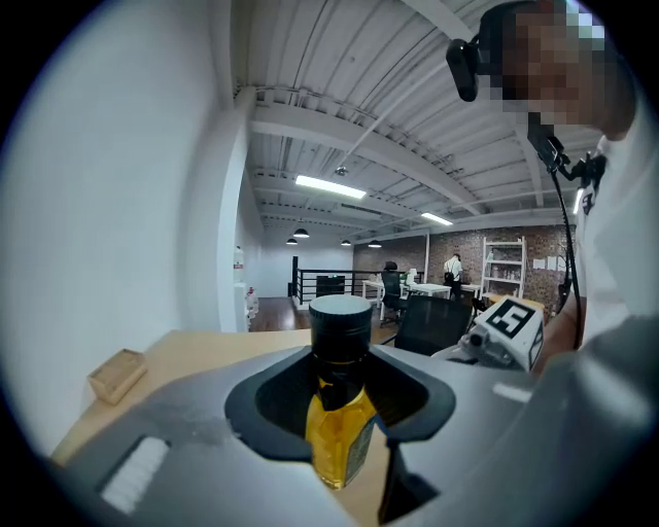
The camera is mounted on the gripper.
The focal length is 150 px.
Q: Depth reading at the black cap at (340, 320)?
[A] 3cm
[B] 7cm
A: [B]
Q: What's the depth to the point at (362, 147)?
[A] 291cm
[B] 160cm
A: [B]
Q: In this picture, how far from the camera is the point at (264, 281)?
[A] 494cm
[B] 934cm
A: [A]
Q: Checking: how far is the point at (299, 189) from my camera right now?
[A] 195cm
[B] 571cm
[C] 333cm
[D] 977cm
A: [C]
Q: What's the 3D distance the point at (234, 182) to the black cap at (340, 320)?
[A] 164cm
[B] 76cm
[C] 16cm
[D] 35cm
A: [A]
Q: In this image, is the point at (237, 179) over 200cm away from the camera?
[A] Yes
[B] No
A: [B]
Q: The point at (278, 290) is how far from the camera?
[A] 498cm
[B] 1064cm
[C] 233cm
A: [A]
